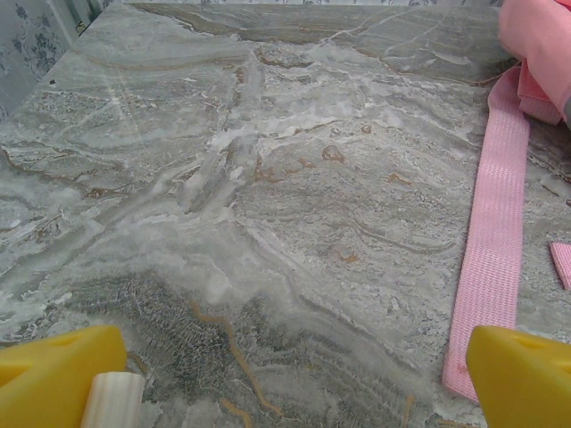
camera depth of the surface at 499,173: 0.206m
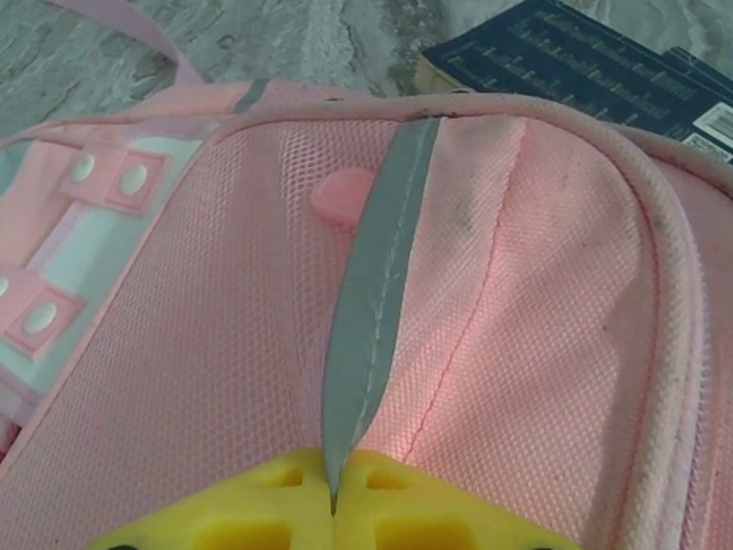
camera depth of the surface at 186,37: 0.424m
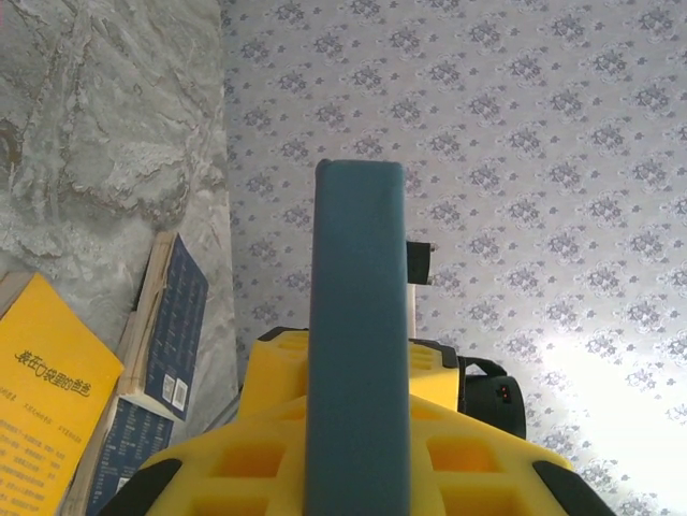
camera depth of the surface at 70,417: 0.333m
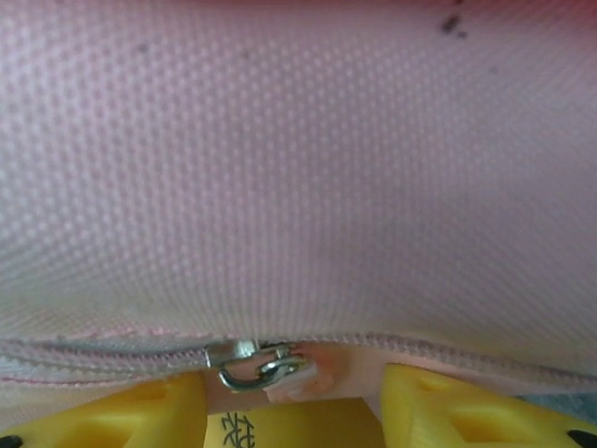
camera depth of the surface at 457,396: 0.076m
